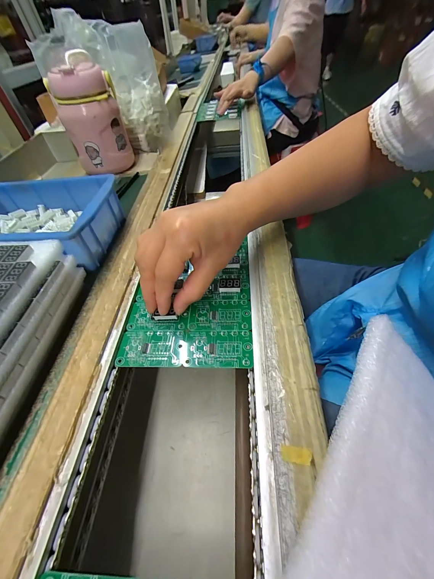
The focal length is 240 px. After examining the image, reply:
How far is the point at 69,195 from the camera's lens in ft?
1.12

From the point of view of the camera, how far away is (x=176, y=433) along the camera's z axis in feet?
0.90

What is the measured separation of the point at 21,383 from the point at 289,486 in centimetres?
19.8

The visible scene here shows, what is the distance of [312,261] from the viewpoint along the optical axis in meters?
0.52

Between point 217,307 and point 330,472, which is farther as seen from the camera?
point 217,307

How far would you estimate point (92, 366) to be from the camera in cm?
20.8

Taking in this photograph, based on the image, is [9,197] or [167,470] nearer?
[167,470]

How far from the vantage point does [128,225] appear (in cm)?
34.2

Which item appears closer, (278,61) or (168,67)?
(278,61)

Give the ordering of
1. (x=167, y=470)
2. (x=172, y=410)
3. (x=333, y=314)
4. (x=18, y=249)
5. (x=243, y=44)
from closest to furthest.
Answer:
(x=18, y=249), (x=167, y=470), (x=172, y=410), (x=333, y=314), (x=243, y=44)

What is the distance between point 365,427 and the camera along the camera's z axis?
0.12 meters

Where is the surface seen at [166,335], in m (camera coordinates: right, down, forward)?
(-0.048, 0.044, 0.234)

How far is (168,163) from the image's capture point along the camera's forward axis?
0.48 metres

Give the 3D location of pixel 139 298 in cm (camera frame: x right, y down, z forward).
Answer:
(-8.7, 1.0, 26.9)

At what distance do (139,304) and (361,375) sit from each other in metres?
0.21

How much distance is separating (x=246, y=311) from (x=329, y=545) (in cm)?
17.1

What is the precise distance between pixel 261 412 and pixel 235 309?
99 millimetres

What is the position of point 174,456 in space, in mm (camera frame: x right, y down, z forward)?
(-45, 178, 259)

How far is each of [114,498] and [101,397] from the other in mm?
114

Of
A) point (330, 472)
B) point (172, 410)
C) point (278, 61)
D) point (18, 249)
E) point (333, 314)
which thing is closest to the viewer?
point (330, 472)

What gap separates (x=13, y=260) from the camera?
0.21m

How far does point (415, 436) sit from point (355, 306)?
0.864 ft

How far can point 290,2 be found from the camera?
75.6 centimetres
